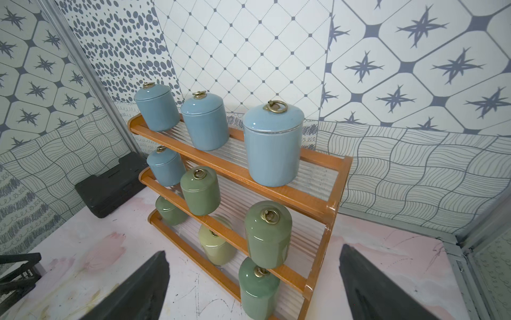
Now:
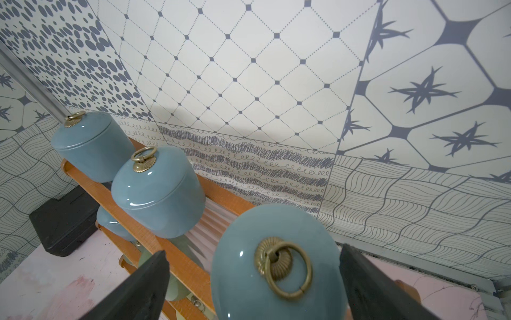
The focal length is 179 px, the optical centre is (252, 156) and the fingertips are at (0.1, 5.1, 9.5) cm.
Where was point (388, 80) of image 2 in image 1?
[343, 61]
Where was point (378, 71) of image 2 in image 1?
[336, 56]
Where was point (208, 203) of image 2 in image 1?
[230, 141]
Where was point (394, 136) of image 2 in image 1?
[354, 100]
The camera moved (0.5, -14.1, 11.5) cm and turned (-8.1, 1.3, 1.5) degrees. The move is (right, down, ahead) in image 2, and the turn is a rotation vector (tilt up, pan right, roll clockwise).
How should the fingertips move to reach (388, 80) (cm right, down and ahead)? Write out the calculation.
Match in image 1: (343, 61)
Lens distortion: small, but non-square pixels can throw off triangulation
Depth by eye ≈ 20.7 cm
Right of the camera ≈ 15.8 cm
Down from the camera ≈ -8.1 cm
Offset = (right, down, depth) − fingertips = (15.8, -8.1, 20.7) − (0.1, 5.1, 9.5) = (15.7, -13.2, 11.2) cm
If I closed now, would that point be between the fingertips? no
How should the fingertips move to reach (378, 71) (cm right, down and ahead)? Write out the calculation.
Match in image 1: (336, 56)
Lens distortion: small, but non-square pixels can throw off triangulation
Depth by eye ≈ 20.5 cm
Right of the camera ≈ 14.5 cm
Down from the camera ≈ -9.0 cm
Offset = (right, down, depth) − fingertips = (14.5, -9.0, 20.5) − (0.1, 5.1, 9.5) = (14.4, -14.1, 11.0) cm
If I closed now, would that point be between the fingertips? no
